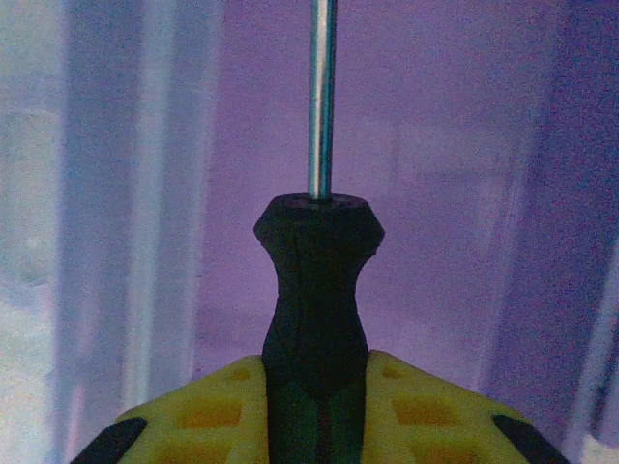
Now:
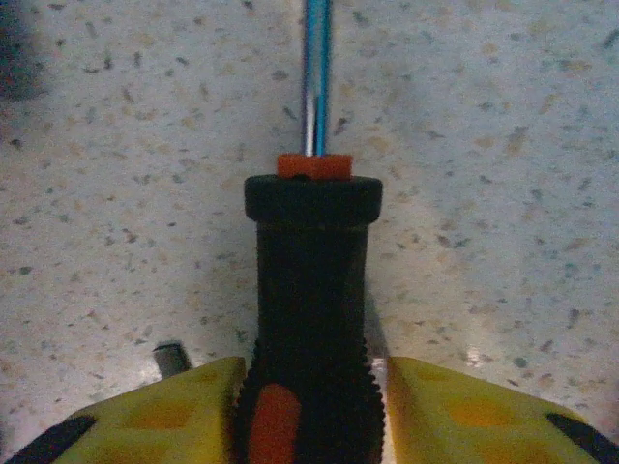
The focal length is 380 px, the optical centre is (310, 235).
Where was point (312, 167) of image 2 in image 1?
moved
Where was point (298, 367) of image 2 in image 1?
moved
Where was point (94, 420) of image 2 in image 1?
on the gripper
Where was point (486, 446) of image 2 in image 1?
on the gripper
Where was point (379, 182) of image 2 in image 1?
moved
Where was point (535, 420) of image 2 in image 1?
on the gripper
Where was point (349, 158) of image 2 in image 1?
moved
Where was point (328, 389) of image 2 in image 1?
moved
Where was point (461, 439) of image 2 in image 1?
on the gripper
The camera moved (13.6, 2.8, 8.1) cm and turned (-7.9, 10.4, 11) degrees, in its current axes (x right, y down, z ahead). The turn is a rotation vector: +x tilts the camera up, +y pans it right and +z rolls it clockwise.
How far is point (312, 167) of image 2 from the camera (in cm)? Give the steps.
Match in image 1: it moved, so can't triangulate
Depth ≈ 6.3 cm
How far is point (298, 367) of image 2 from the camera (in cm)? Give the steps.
Match in image 1: it moved, so can't triangulate
Depth ≈ 6.9 cm
